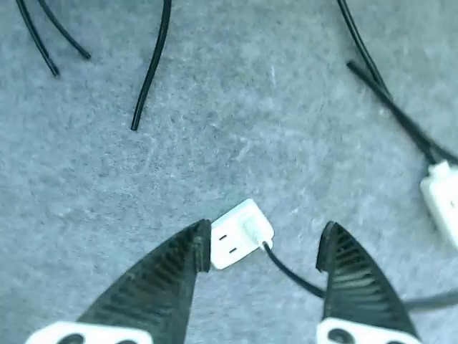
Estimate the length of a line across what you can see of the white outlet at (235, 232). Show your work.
Actual span ≈ 3.3 cm
Opposite edges: (226, 212), (246, 255)
Span in the image = √((246 − 226)² + (255 − 212)²) = 47 px
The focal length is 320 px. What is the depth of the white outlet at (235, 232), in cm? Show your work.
Distance from the camera = focal length × actual span ÷ span in the image = 320 × 3.3 ÷ 47 = 22.5 cm
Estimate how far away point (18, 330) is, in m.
0.275
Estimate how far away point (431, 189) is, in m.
0.212
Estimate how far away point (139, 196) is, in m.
0.240
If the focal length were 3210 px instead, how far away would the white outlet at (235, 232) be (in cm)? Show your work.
Distance from the camera = focal length × actual span ÷ span in the image = 3210 × 3.3 ÷ 47 = 225.4 cm
